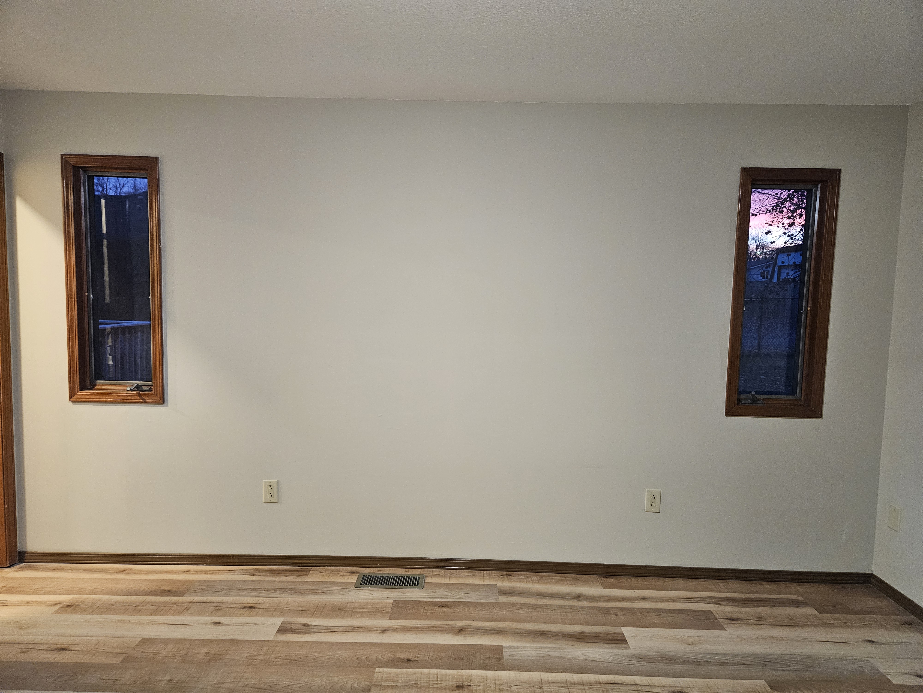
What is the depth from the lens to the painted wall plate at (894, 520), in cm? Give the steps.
Edges: (895, 506), (893, 530)
True span across the line of sight ≈ 12.0 cm
Span in the image = √((895 - 893)² + (530 - 506)²) = 24 px
Focal length ≈ 610 px
Depth = focal length × true span / span in the image = 610 × 12.0 / 24 = 305.0 cm
